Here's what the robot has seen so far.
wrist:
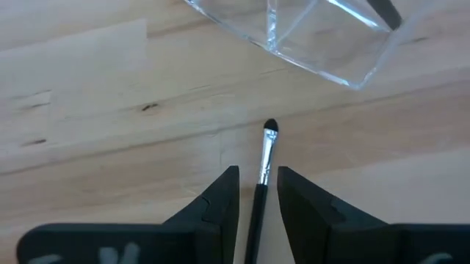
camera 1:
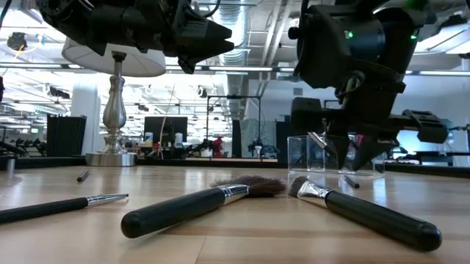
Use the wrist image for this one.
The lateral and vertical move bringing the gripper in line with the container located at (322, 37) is 0.042 m to the right and 0.060 m up.
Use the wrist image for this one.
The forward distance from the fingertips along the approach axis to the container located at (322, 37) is 0.059 m.
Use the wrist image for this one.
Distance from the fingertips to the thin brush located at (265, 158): 0.019 m.
